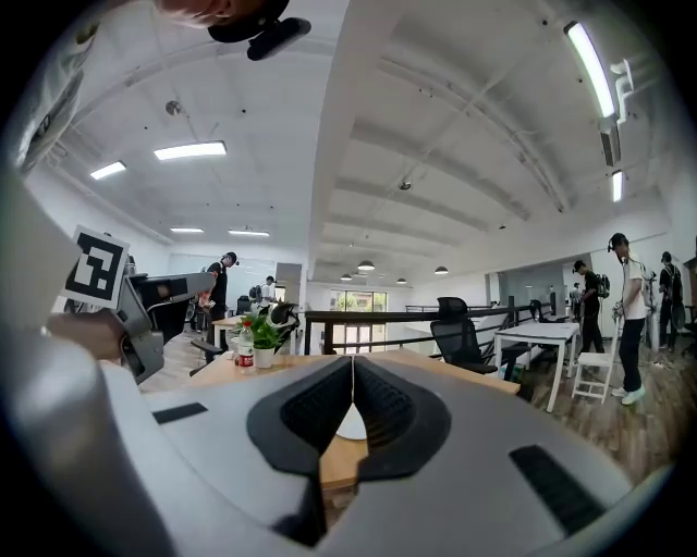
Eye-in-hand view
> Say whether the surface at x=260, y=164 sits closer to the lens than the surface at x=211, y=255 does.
Yes
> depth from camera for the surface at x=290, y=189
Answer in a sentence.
It's roughly 3.65 m from the lens.
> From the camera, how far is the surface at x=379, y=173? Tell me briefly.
About 3.12 m.
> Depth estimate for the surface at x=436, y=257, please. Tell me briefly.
Somewhere near 6.91 m.
